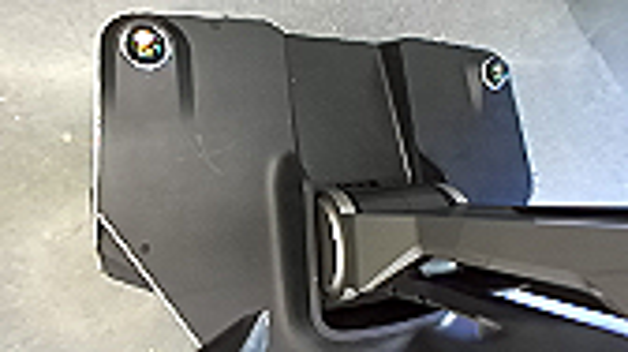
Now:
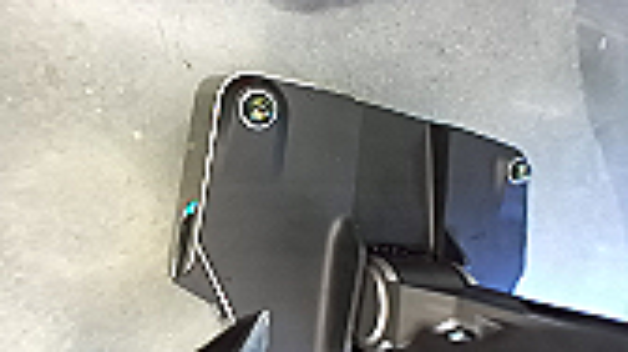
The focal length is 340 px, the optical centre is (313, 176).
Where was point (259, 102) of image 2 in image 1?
[144, 35]
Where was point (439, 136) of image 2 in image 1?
[390, 53]
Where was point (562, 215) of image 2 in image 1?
[577, 138]
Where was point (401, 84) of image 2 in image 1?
[354, 29]
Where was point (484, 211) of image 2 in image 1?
[464, 125]
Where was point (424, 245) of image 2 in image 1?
[400, 177]
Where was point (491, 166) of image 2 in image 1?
[461, 73]
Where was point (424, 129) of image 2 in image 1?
[373, 51]
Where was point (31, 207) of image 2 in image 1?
out of view
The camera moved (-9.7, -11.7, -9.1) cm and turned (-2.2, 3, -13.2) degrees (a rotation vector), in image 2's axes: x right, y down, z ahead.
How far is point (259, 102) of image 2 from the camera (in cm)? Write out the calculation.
Same point in image 1: (144, 35)
Lens distortion: small
Corrected for the turn = (144, 35) rotated by (2.2, -3, 13.2) degrees = (158, -23)
Parallax in y = -23 − 102 = -125 px
Pixels from centre = -23 − 176 = -199 px
Depth = (focal length × move down − pixels from centre × move ahead) / parallax = (340 × (-11.7) − (-199) × (-9.1)) / (-125) = (-3978 − 1810.9) / (-125) = -5788.9 / (-125) = 46.3 cm
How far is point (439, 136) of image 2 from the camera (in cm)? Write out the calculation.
Same point in image 1: (390, 53)
Lens distortion: small
Corrected for the turn = (390, 53) rotated by (2.2, -3, 13.2) degrees = (400, 59)
Parallax in y = 59 − 136 = -77 px
Pixels from centre = 59 − 176 = -117 px
Depth = (focal length × move down − pixels from centre × move ahead) / parallax = (340 × (-11.7) − (-117) × (-9.1)) / (-77) = (-3978 − 1064.7) / (-77) = -5042.7 / (-77) = 65.5 cm
